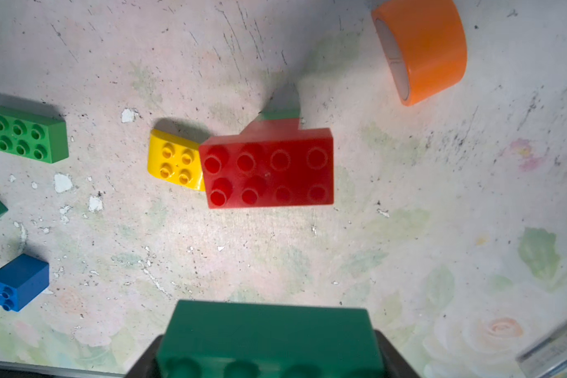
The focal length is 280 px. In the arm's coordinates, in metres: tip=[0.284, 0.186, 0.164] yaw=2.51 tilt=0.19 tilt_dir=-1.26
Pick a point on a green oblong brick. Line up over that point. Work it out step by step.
Green oblong brick: pixel (269, 336)
Where the gripper would land: (263, 344)
Offset right in the picture ≈ 0.003 m
Offset up in the picture ≈ 0.012 m
Picture right, in the arm's axes = (cos(yaw), sin(yaw)) = (cos(2.51), sin(2.51)) = (-0.807, 0.590)
Picture up, in the arm's axes = (-sin(yaw), cos(yaw)) = (-0.590, -0.807)
Move = offset right * picture right + offset up * picture up = 0.003 * (-0.807, 0.590) + 0.012 * (-0.590, -0.807) = (-0.010, -0.008) m
Goal = tip + move = (0.284, 0.186) + (-0.010, -0.008) = (0.274, 0.178) m
Distance to move = sqrt((-0.010)^2 + (-0.008)^2) = 0.013 m
Already lined up (within 0.02 m)? 0.013 < 0.02, so yes
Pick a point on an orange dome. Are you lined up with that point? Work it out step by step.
Orange dome: pixel (419, 40)
Where the gripper would land: (263, 344)
Offset right in the picture ≈ 0.070 m
Offset up in the picture ≈ 0.097 m
Picture right, in the arm's axes = (cos(yaw), sin(yaw)) = (cos(2.51), sin(2.51)) = (-0.807, 0.590)
Picture up, in the arm's axes = (-sin(yaw), cos(yaw)) = (-0.590, -0.807)
Move = offset right * picture right + offset up * picture up = 0.070 * (-0.807, 0.590) + 0.097 * (-0.590, -0.807) = (-0.114, -0.037) m
Goal = tip + move = (0.284, 0.186) + (-0.114, -0.037) = (0.170, 0.149) m
Distance to move = sqrt((-0.114)^2 + (-0.037)^2) = 0.120 m
Lined up (within 0.02 m)? 0.120 >= 0.02, so no
